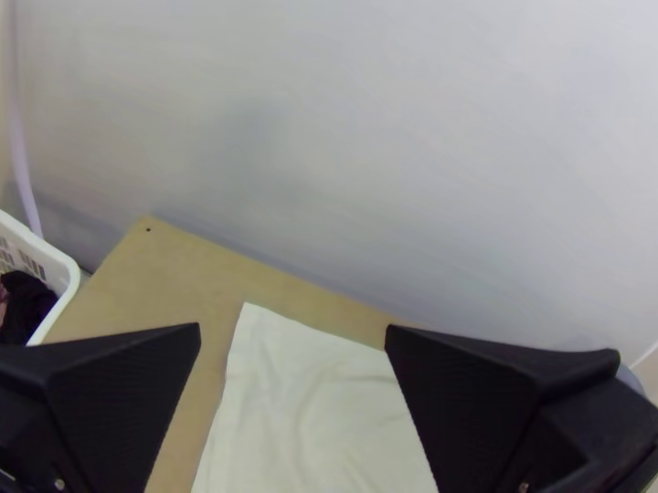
- From the camera, how far is the shirt at [304, 402] (cm)?
- 34.0 centimetres
- Is the gap between the camera and the surface at [515, 228] smaller than 30 centimetres?
- Nope
- What is the depth value of the surface at [112, 318] (cm)?
- 30.9 centimetres
- Please tell me the depth of the surface at [408, 353] as seen from the camera. Give it in cm.
- 9.6 centimetres
- Distance of the surface at [238, 309] from the lens (cm)?
- 39.6 centimetres
